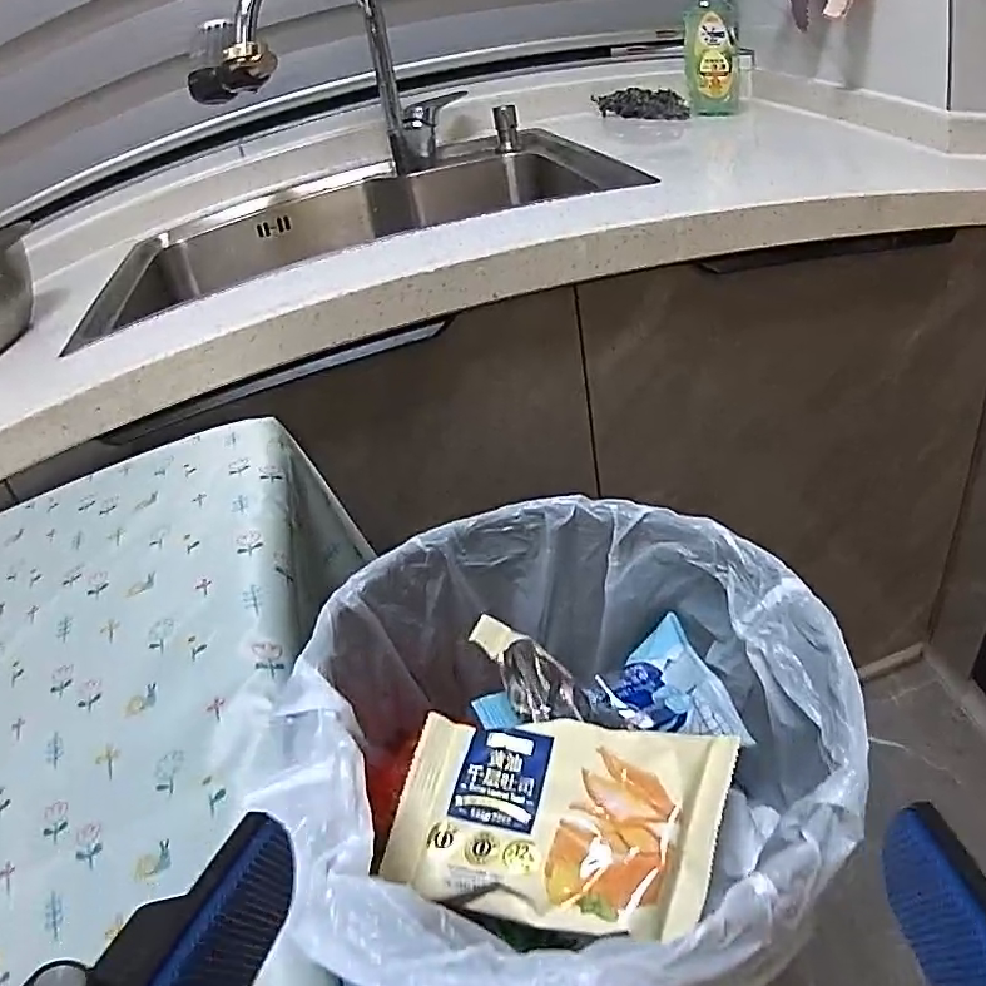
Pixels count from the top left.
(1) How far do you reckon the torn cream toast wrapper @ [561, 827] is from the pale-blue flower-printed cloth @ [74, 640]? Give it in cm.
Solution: approx 30.1 cm
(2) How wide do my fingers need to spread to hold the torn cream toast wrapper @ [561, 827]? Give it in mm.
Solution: I'd estimate 91 mm.
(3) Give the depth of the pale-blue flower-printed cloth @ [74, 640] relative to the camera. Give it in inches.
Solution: I'd say 14.9 in.
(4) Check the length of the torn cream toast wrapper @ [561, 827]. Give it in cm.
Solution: I make the torn cream toast wrapper @ [561, 827] about 14.0 cm.
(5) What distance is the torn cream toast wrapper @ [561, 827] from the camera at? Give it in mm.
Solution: Around 325 mm.
